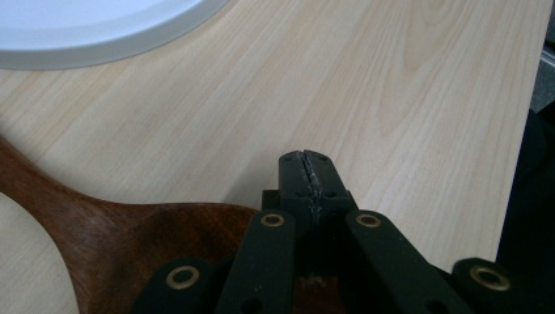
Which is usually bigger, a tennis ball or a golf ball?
A tennis ball is usually bigger than a golf ball.

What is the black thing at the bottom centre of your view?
Your own gripper

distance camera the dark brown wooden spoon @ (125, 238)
roughly 8.8 centimeters

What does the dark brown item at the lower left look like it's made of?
Wood

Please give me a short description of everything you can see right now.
I'm looking down at a pale tabletop with a visible grain, with my black gripper closed at the bottom of the view. A dark brown wooden utensil lies at the lower left, partly under my gripper, and the curved edge of something smooth and whitish shows at the top left. Past the table's edge on the right it is mostly dark.

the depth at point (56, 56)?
roughly 12.0 centimeters

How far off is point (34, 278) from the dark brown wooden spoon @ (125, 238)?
roughly 4.5 centimeters

